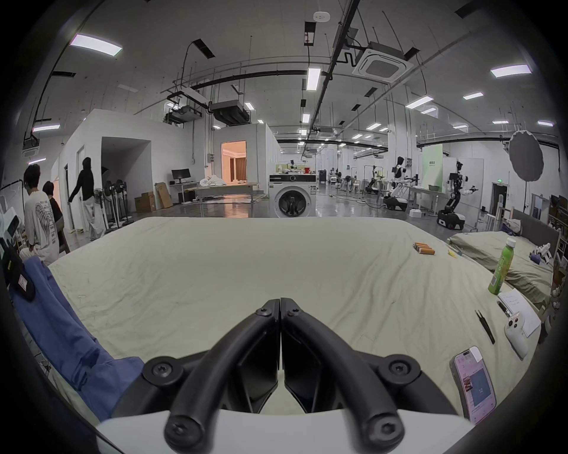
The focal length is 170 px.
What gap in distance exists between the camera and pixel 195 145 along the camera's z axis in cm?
561.1

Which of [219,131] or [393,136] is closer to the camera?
[393,136]

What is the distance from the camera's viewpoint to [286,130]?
7551 mm

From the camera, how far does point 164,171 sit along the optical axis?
4632 mm

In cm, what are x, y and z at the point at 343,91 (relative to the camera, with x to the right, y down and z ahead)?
(274.0, -624.0, 575.7)

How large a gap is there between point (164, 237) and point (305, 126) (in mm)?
8503

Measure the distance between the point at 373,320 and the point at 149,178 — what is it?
20.180 ft

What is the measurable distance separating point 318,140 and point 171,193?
6528 mm

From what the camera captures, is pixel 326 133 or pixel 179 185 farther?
pixel 326 133

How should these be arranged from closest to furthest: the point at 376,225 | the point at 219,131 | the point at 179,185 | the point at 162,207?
the point at 376,225 → the point at 162,207 → the point at 179,185 → the point at 219,131

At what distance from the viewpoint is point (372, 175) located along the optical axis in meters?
6.959

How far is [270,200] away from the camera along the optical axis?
2.064 m

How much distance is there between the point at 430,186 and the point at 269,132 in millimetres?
6501

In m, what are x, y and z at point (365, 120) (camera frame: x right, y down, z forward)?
(3.996, -5.271, 6.566)

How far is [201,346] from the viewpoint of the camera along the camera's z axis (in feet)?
0.721

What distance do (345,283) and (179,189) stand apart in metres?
6.478

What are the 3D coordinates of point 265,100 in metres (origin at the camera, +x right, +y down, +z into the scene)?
(-0.947, -6.453, 6.900)

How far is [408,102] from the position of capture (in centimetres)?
438.5

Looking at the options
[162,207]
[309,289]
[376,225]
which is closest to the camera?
[309,289]

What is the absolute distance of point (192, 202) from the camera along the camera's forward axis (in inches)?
213.28

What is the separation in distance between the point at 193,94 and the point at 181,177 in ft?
9.459

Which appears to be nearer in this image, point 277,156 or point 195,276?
point 195,276

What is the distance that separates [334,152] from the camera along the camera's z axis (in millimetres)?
7037
